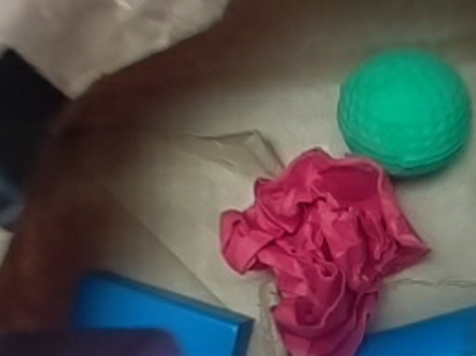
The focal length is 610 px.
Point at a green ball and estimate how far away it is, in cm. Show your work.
Location: (404, 111)
Edge pixels: (338, 113), (471, 113)
Size in pixels = 471 − 338 = 133 px
Real size ≈ 4.1 cm
Depth = focal length × real size ÷ size in pixels = 610 × 4.1 ÷ 133 = 18.8 cm
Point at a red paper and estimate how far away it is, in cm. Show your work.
Location: (327, 225)
Edge pixels: (278, 177), (371, 311)
Size in pixels = √((371 − 278)² + (311 − 177)²) = 163 px
Real size ≈ 4.7 cm
Depth = focal length × real size ÷ size in pixels = 610 × 4.7 ÷ 163 = 17.6 cm
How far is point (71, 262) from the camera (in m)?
0.219
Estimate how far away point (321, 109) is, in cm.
20.6
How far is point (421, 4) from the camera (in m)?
0.193
